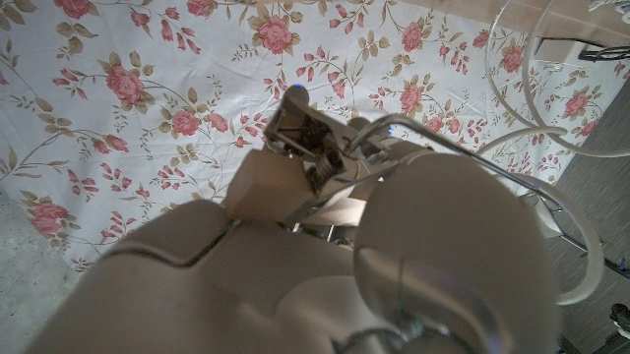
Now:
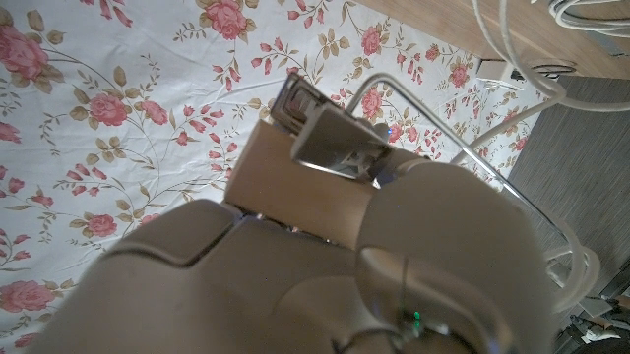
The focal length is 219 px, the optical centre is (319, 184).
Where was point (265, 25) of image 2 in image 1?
[308, 36]
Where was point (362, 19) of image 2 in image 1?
[403, 16]
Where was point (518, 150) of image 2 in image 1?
[583, 136]
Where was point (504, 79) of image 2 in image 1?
[569, 60]
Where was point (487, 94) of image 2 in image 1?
[548, 76]
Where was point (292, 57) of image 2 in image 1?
[333, 63]
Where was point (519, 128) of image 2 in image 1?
[587, 111]
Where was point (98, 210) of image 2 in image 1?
[179, 201]
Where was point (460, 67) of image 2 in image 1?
[514, 50]
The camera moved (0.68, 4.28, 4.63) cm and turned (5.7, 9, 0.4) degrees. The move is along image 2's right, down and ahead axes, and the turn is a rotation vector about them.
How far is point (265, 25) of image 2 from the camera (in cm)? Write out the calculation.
Same point in image 1: (308, 36)
Lens distortion: small, but non-square pixels can throw off triangulation
Depth ≈ 39.2 cm
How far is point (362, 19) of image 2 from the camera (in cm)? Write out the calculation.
Same point in image 1: (403, 16)
Lens distortion: small, but non-square pixels can throw off triangulation
Depth ≈ 44.6 cm
